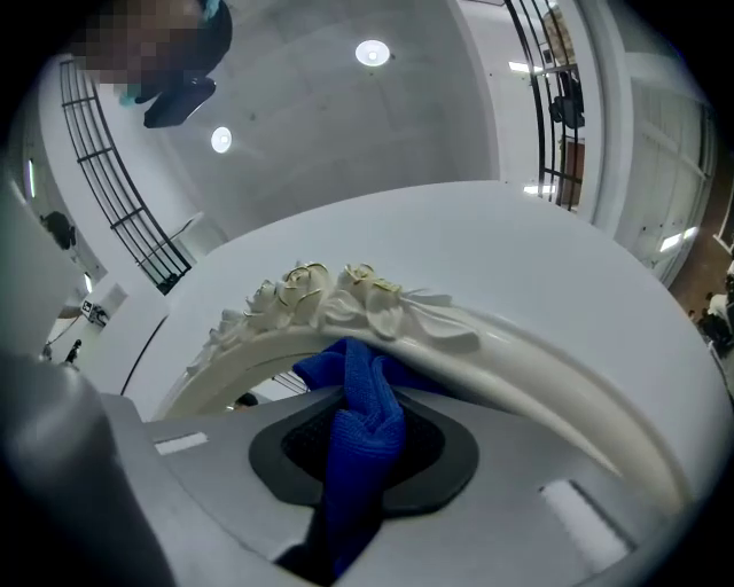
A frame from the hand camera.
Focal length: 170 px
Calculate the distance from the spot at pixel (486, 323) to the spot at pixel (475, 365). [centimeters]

2.5

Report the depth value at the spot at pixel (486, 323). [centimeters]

8.4

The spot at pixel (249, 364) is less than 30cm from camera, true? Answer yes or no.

Yes

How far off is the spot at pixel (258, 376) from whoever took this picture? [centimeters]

17.2

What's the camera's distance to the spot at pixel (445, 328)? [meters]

0.090

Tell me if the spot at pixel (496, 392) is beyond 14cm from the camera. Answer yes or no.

No

